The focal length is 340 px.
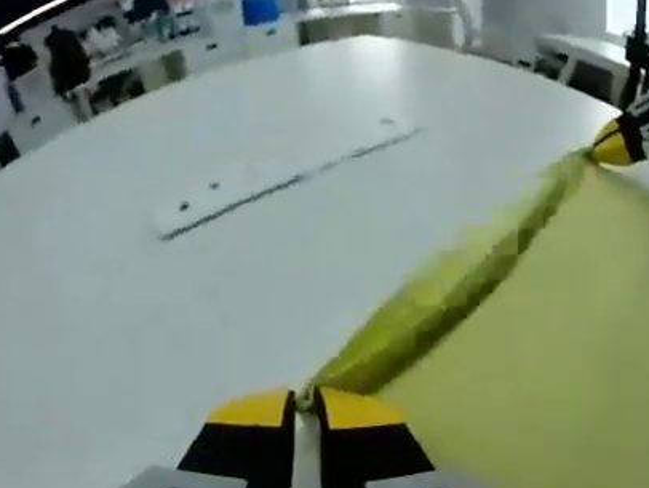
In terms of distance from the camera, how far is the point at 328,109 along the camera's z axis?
0.392 meters

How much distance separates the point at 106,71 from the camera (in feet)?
5.323

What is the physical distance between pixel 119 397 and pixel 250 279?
0.103 metres

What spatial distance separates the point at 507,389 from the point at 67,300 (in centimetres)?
27.9

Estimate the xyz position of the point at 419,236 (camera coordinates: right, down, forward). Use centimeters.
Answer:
(6.2, -0.5, 21.4)

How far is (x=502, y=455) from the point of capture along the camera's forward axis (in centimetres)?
11.0

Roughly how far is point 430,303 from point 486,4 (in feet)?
15.377

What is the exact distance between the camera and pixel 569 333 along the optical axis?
0.143m

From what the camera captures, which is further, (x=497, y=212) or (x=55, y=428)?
(x=497, y=212)

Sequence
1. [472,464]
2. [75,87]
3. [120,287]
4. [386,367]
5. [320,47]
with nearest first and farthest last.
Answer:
1. [472,464]
2. [386,367]
3. [120,287]
4. [320,47]
5. [75,87]

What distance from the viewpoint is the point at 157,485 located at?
0.052m

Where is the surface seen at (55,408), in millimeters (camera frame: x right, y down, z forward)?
(-150, 93, 129)

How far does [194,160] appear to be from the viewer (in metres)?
0.324

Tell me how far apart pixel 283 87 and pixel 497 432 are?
20.29 inches

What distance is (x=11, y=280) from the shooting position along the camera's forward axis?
0.210m

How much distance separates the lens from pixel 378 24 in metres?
2.320

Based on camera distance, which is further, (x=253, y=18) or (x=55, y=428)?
(x=253, y=18)
